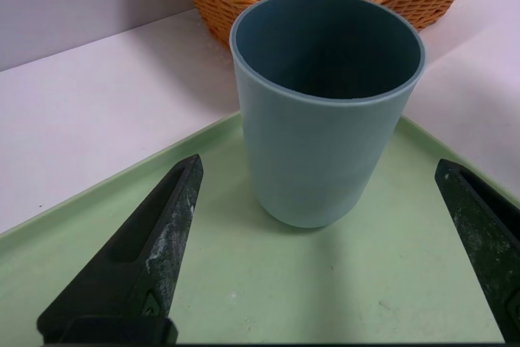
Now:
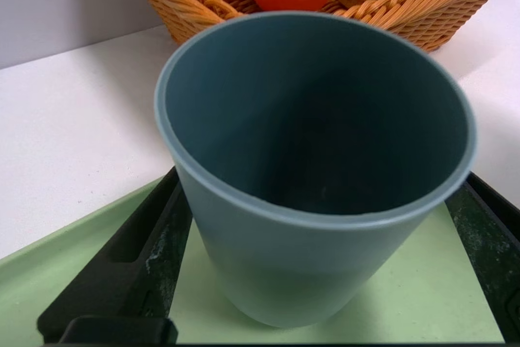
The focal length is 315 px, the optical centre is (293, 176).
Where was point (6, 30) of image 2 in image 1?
[72, 18]
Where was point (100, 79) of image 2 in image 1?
[145, 56]
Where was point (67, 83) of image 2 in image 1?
[119, 60]
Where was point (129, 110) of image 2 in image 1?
[172, 80]
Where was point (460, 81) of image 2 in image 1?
[452, 51]
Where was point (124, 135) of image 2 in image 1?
[170, 100]
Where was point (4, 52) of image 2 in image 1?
[70, 37]
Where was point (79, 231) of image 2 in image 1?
[146, 166]
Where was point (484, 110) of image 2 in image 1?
[472, 75]
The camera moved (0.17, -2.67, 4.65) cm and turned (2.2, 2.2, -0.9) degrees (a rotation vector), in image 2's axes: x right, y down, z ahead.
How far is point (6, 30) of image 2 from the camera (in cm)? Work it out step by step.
Same point in image 1: (72, 18)
Lens distortion: small
Corrected for the turn = (72, 18) rotated by (-2.2, -2.2, 0.9) degrees = (60, 25)
Shift in x = 60 - 6 = 54 px
Pixels from centre = 60 - 293 = -233 px
Depth = (focal length × move right - pixels from centre × move ahead) / shift = (315 × 0.17 - (-233) × 4.65) / 54 = (53.55 - (-1083.45)) / 54 = 1137 / 54 = 21.1 cm
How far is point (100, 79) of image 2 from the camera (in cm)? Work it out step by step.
Same point in image 1: (145, 56)
Lens distortion: small
Corrected for the turn = (145, 56) rotated by (-2.2, -2.2, 0.9) degrees = (134, 65)
Shift in x = 134 - 100 = 34 px
Pixels from centre = 134 - 293 = -159 px
Depth = (focal length × move right - pixels from centre × move ahead) / shift = (315 × 0.17 - (-159) × 4.65) / 34 = (53.55 - (-739.35)) / 34 = 792.9 / 34 = 23.3 cm
